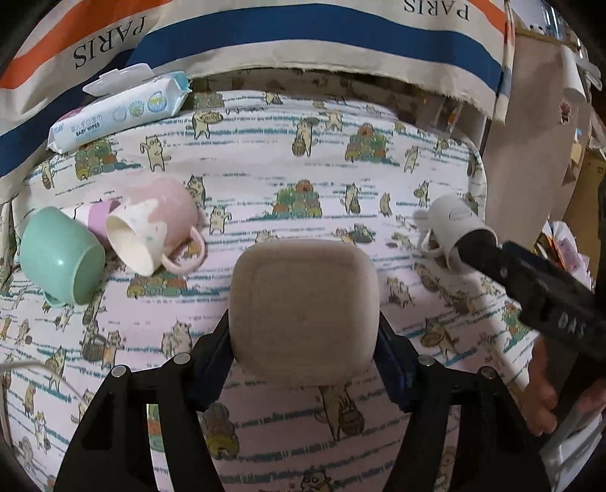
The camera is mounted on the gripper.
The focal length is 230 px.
how far is the spot at (346,232) from the spot at (482,181) in real life
In millimeters, please.
355 millimeters
Tell me how far into the scene the spot at (346,232) sits, measured from the camera. In millimeters, please.
324 millimeters
In this image, which is closer: the spot at (284,394) or the spot at (322,129)?
the spot at (284,394)
Which would the camera see as farther away: the spot at (449,215) or the spot at (482,181)?
the spot at (482,181)
